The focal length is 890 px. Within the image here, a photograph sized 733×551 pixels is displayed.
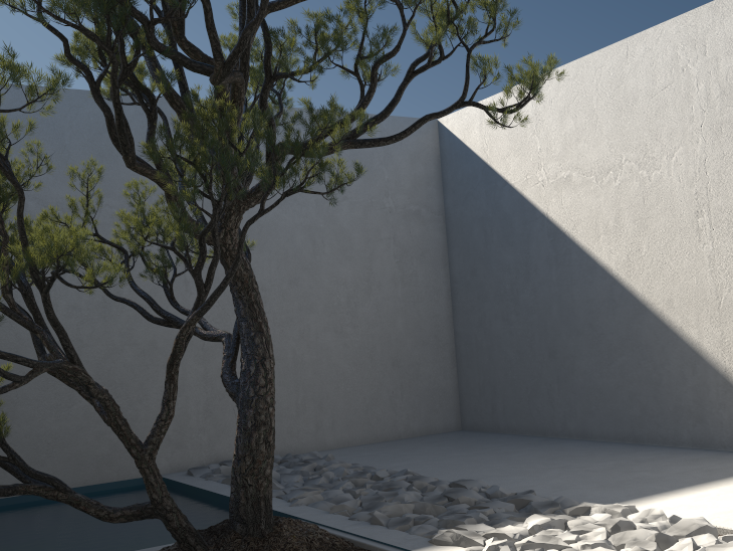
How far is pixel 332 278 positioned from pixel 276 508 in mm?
2833

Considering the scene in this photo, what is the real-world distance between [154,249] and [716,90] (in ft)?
13.0

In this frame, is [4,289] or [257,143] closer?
[4,289]

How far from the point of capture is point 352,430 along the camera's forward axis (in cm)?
718

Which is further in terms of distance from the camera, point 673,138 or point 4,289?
point 673,138

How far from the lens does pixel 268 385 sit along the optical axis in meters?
3.61

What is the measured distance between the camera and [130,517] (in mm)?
3415

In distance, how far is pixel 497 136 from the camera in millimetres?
7210

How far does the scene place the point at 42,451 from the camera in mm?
5990

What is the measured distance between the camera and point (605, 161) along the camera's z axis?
6.19 metres

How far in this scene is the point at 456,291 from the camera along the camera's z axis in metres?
7.74

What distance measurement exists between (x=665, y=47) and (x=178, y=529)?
169 inches

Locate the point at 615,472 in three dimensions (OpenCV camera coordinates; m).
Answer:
(1.40, 1.11, 4.95)

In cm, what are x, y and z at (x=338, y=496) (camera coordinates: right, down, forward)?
(-15, 118, 472)

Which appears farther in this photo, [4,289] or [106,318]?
[106,318]

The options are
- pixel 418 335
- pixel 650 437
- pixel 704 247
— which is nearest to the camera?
pixel 704 247

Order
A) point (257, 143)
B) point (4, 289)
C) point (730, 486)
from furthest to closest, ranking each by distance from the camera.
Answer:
point (730, 486)
point (257, 143)
point (4, 289)

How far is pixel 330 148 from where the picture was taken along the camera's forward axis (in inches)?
130

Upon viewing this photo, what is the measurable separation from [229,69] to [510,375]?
475cm

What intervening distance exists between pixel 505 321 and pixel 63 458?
3.48 meters

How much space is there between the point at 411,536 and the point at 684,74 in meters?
3.52

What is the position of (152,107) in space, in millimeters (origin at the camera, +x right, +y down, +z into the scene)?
(-815, -640, 3431)

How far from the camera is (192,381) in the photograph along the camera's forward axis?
6554mm
